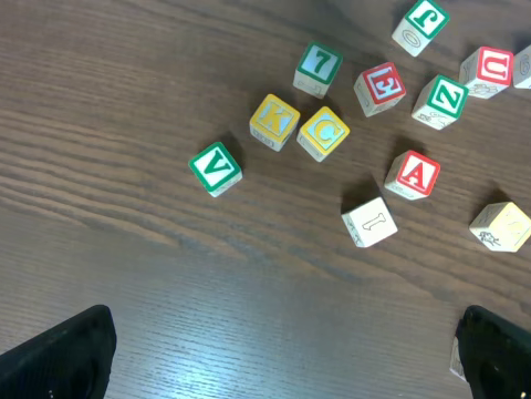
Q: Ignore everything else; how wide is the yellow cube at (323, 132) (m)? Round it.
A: 0.04
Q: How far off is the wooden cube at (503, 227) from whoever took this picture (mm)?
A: 285
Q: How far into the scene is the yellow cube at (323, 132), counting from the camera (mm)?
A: 283
